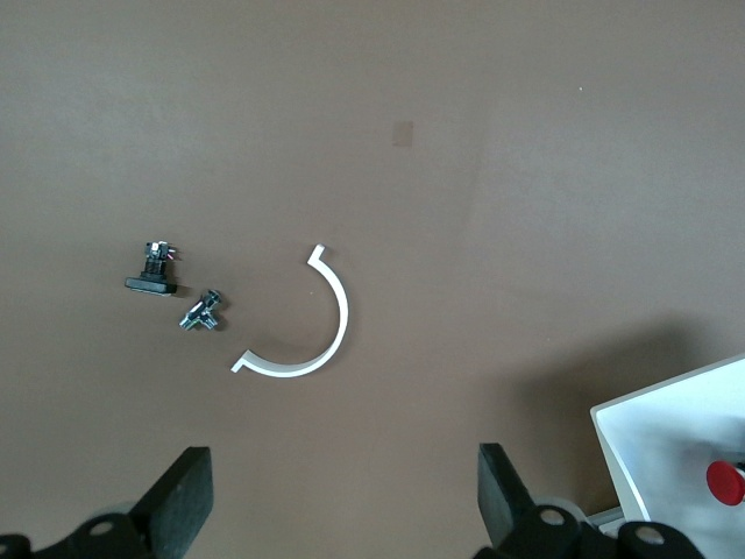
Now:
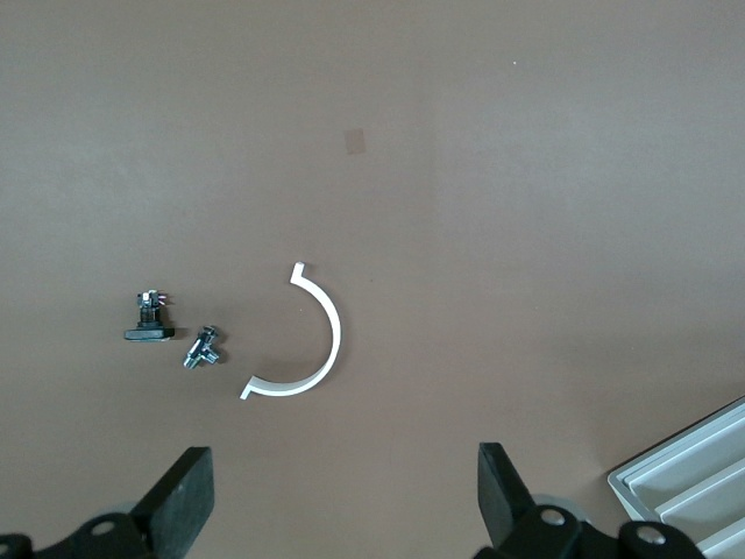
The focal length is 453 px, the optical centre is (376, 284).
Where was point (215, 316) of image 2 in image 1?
[222, 281]
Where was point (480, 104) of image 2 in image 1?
[537, 122]
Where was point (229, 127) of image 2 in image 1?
[277, 91]
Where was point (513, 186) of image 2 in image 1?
[552, 213]
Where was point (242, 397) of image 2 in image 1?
[233, 370]
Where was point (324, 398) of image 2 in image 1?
[315, 387]
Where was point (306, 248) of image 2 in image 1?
[330, 231]
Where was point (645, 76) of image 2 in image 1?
[708, 129]
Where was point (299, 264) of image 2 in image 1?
[320, 247]
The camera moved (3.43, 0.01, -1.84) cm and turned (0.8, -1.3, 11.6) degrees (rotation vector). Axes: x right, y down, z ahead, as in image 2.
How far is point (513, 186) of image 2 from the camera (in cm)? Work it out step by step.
In image 1: (552, 213)
Lens distortion: small
Without the rotation = (552, 213) rotated by (-0.8, 1.3, -11.6) degrees = (546, 184)
Shift in x = 546 - 513 = 33 px
Pixels from centre = 546 - 376 = 170 px
Depth = (focal length × move right - pixels from centre × move ahead) / shift = (453 × 3.43 - 170 × (-1.84)) / 33 = (1553.79 - (-312.8)) / 33 = 1866.59 / 33 = 56.6 cm
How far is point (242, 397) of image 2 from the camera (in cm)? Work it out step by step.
In image 1: (233, 370)
Lens distortion: small
Without the rotation = (233, 370) rotated by (-0.8, 1.3, -11.6) degrees = (264, 402)
Shift in x = 264 - 242 = 22 px
Pixels from centre = 264 - 376 = -112 px
Depth = (focal length × move right - pixels from centre × move ahead) / shift = (453 × 3.43 - (-112) × (-1.84)) / 22 = (1553.79 - 206.08) / 22 = 1347.71 / 22 = 61.3 cm
